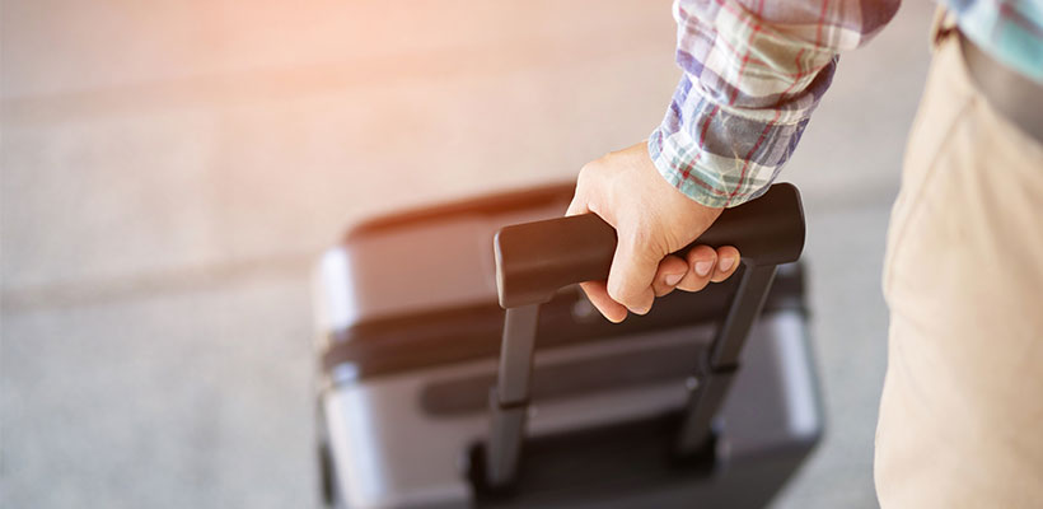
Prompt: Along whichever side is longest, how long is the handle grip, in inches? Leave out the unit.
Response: 8.3

